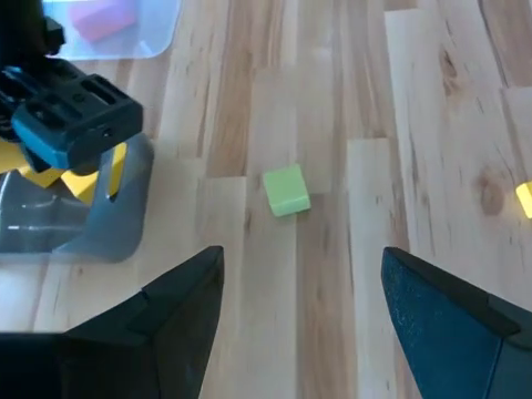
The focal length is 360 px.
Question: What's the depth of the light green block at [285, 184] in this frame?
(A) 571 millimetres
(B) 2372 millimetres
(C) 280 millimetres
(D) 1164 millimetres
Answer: (C)

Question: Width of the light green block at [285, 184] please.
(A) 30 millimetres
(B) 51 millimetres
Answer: (A)

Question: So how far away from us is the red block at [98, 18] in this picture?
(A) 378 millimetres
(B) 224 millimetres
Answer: (A)

